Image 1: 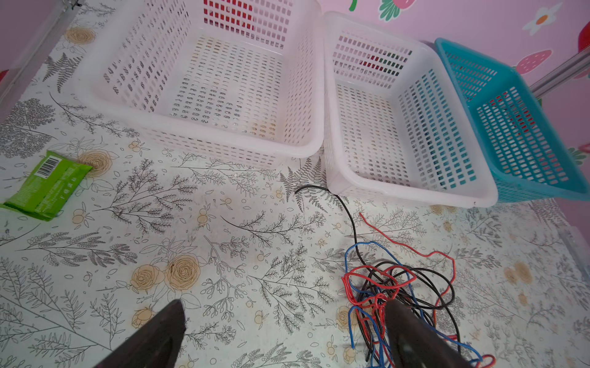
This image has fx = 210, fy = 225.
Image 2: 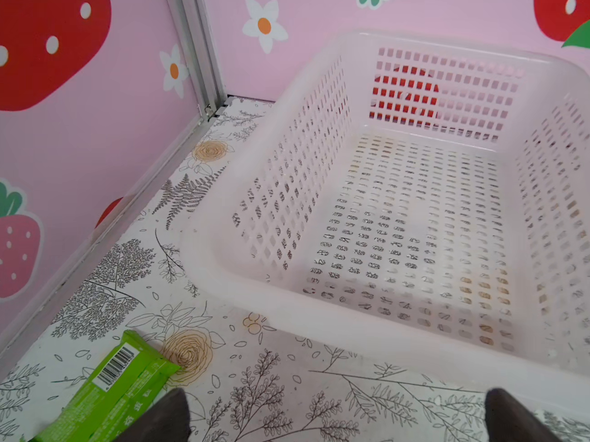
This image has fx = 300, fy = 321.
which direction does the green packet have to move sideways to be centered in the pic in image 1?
right
